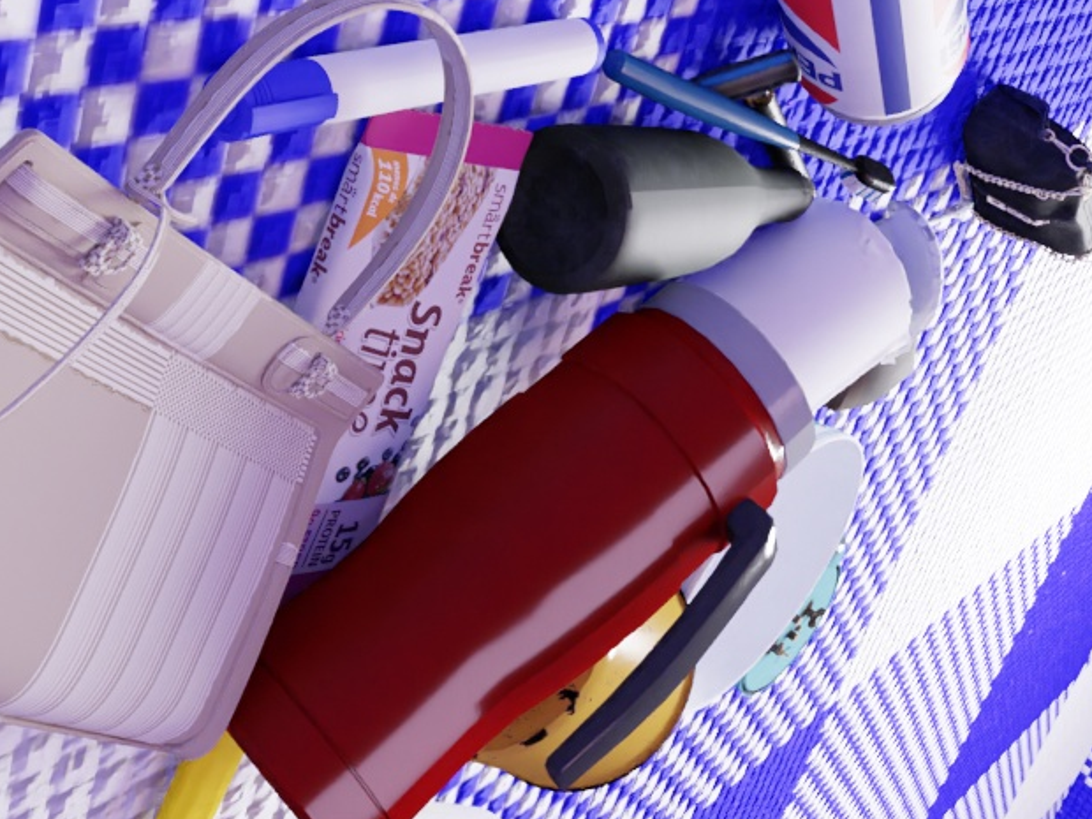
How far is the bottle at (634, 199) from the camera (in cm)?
58.8
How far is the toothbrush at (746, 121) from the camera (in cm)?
60.2
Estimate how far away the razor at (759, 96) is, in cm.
65.4
